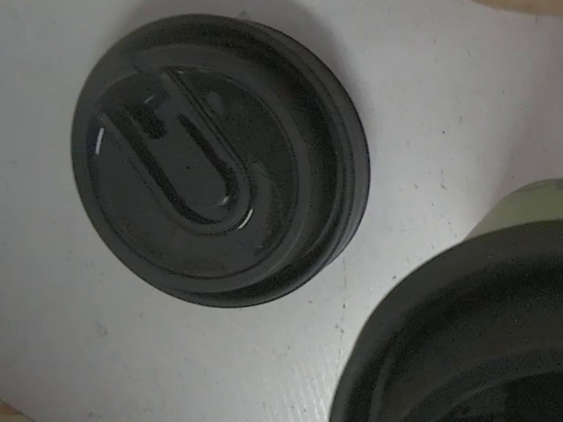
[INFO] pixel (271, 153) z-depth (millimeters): 188
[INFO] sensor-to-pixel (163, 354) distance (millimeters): 256
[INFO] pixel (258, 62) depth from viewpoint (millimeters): 190
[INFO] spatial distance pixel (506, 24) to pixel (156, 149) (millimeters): 116
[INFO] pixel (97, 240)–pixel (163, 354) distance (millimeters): 48
